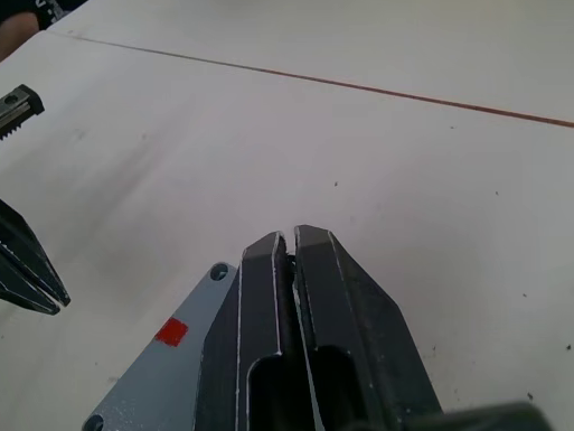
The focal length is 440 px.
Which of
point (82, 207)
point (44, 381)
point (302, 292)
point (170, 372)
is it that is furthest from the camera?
point (82, 207)

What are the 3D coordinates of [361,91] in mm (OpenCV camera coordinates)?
(51, -84, 300)

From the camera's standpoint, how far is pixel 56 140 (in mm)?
337

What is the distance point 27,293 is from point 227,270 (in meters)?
0.07

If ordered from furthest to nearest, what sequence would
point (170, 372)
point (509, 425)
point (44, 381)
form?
point (44, 381) > point (170, 372) > point (509, 425)

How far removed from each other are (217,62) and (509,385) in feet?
1.05

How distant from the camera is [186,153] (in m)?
0.29

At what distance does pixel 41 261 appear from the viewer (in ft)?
0.52

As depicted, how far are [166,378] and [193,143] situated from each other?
0.21 meters

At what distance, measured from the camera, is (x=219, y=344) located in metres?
0.07

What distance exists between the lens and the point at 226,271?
0.14m

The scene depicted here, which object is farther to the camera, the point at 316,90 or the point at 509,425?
the point at 316,90

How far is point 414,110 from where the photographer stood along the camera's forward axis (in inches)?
10.81

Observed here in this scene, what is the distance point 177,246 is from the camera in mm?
235

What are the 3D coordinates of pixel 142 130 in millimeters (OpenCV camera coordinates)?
(-109, -64, 324)

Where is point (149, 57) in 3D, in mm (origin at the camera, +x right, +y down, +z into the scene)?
(-131, -150, 405)

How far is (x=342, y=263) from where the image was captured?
0.08 meters

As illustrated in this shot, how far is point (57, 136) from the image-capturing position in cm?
34.0

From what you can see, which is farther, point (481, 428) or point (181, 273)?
point (181, 273)

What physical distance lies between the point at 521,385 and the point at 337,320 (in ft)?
0.42

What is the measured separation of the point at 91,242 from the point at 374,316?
223mm

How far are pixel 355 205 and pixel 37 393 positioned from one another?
178 millimetres

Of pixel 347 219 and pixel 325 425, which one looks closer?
pixel 325 425
